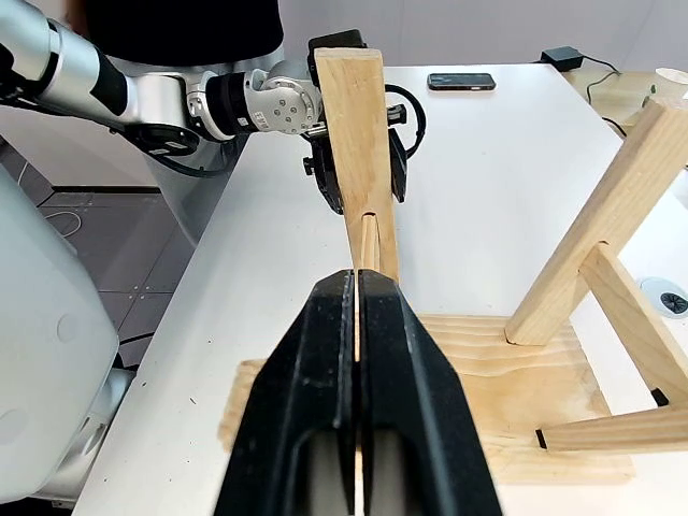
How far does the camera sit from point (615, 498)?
23.7 cm

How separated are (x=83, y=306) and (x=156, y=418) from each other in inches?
4.62

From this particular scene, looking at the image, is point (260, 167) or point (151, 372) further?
point (260, 167)

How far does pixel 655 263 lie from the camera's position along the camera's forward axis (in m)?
0.370

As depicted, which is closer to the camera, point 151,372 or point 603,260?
point 603,260

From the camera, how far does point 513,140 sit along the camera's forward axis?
55.0 centimetres

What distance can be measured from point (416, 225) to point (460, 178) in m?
0.123

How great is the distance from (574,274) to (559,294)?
0.074ft

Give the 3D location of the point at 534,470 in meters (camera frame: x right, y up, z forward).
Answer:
(0.139, -0.157, 0.251)

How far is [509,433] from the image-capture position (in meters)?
0.266

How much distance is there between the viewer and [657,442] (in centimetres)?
16.1

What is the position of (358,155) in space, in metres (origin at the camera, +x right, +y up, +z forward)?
(0.003, 0.066, 0.197)

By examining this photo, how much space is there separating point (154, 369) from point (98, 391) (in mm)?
61

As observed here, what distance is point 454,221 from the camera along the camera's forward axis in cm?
43.4

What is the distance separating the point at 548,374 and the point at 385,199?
0.224m

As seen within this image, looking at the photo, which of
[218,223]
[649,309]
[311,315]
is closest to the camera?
[311,315]

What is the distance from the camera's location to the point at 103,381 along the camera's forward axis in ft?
0.881

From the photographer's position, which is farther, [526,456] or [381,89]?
[526,456]

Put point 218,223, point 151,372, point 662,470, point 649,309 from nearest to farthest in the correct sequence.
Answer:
point 649,309 < point 662,470 < point 151,372 < point 218,223

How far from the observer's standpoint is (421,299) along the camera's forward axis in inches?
14.14

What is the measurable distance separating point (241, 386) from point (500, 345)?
250mm

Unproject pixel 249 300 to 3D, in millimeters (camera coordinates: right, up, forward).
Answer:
(-118, -40, 371)

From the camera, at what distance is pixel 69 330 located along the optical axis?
0.773 ft
